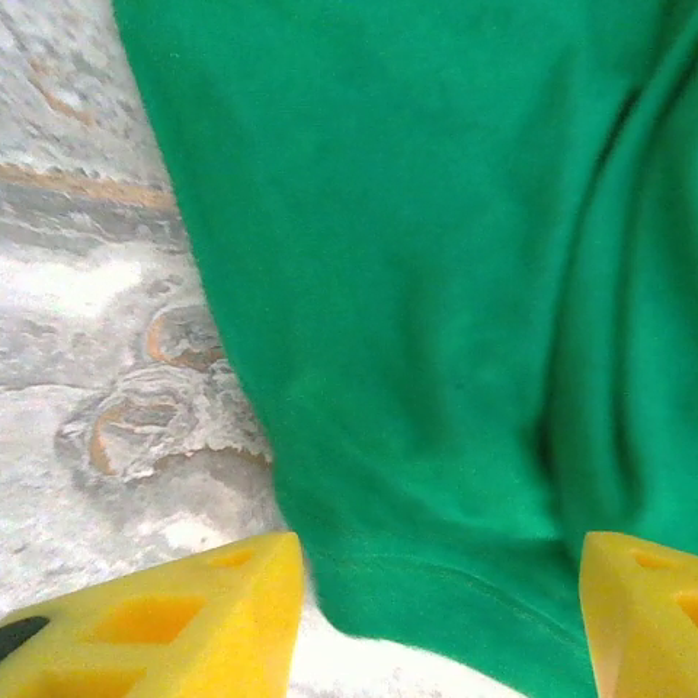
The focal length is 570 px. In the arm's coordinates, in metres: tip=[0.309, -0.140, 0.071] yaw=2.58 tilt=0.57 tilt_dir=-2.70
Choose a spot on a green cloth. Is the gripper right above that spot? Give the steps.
Green cloth: pixel (544, 261)
Spot straight below the gripper: (379, 502)
Gap right in the image ≈ 0.042 m
Gap up in the image ≈ 0.059 m
Image right, in the arm's axes = (cos(yaw), sin(yaw)) = (cos(2.58), sin(2.58)) = (-0.846, 0.533)
Image up, in the arm's axes = (-sin(yaw), cos(yaw)) = (-0.533, -0.846)
Move = gap right × image right + gap up × image up = 0.042 × (-0.846, 0.533) + 0.059 × (-0.533, -0.846) = (-0.067, -0.028) m
New position = tip + move = (0.309, -0.140) + (-0.067, -0.028) = (0.242, -0.168) m
Distance to move = √((-0.067)² + (-0.028)²) = 0.073 m
Lined up (within 0.02 m)? 0.073 ≥ 0.02, so no
